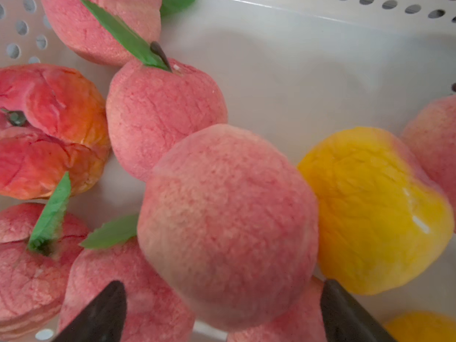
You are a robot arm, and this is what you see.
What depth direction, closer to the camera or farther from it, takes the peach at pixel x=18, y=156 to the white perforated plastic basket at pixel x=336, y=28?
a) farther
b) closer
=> a
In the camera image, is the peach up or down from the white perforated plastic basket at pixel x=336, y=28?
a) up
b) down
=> b
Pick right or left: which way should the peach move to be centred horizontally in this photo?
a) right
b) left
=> a
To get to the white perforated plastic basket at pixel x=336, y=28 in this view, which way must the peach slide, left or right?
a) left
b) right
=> b
